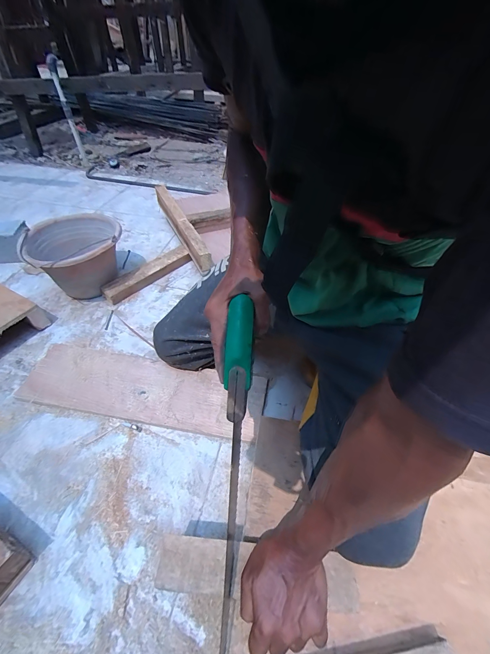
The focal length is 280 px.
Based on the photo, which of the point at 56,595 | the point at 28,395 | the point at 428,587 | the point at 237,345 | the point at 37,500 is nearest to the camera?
the point at 237,345

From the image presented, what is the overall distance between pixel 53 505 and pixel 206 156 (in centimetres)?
196.9

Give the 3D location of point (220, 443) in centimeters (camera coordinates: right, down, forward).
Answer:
(-4.8, 23.1, 56.3)

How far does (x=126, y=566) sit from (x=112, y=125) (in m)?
2.67

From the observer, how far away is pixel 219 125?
208.8 centimetres

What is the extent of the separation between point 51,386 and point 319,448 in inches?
23.22

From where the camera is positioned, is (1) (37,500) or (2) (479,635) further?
(1) (37,500)

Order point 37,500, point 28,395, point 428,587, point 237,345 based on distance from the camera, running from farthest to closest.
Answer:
point 28,395 → point 37,500 → point 428,587 → point 237,345

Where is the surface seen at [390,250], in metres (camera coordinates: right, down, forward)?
(0.147, -0.077, 0.285)

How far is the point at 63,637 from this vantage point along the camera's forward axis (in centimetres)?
38.6

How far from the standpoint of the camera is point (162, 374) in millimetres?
657

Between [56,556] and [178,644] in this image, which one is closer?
[178,644]

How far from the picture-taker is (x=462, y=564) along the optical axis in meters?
0.39

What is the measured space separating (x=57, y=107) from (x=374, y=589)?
290.3 centimetres

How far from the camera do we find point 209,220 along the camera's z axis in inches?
38.47

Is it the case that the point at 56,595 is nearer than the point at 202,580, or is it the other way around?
the point at 202,580

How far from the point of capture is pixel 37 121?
1799mm

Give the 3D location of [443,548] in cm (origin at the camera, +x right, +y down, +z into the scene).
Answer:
(27.8, 30.9, 39.6)

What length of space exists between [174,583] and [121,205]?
1.33m

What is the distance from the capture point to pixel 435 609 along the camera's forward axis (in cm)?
35.6

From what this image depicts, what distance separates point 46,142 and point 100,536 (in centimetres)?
224.1

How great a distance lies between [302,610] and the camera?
0.31 m

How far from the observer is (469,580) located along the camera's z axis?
0.38m
